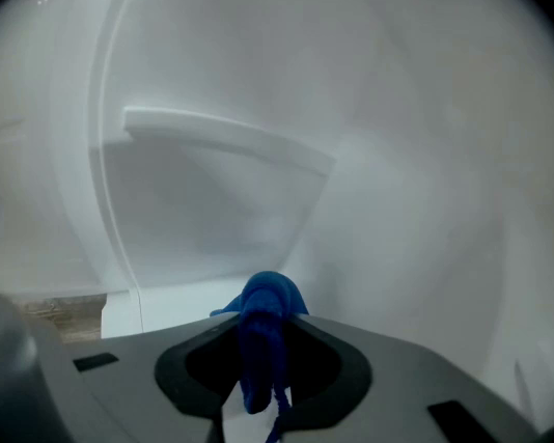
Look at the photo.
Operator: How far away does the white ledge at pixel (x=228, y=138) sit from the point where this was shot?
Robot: 8.7 cm from the camera.
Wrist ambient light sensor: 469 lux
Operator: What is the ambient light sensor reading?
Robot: The ambient light sensor reads 469 lux.
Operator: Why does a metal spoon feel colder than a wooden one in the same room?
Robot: Metal conducts heat away from your hand faster than wood does.
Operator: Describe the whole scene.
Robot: A grey gripper with black fingertips reaches in from the bottom of the view, with a soft blue item at its tips. Beyond it are smooth white surfaces, with a raised ledge casting a shadow below it. A small patch of something brownish shows at the lower left.
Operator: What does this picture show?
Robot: A gripper with black fingertips has a blue, cloth-like item at its tips in front of smooth white surfaces.
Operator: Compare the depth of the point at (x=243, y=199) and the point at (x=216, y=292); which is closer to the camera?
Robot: I'd say the point at (x=243, y=199).
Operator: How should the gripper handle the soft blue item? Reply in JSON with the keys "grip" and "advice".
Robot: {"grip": "gentle but secure", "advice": "Keep the jaws closed on it while moving, and watch that loose parts do not snag."}
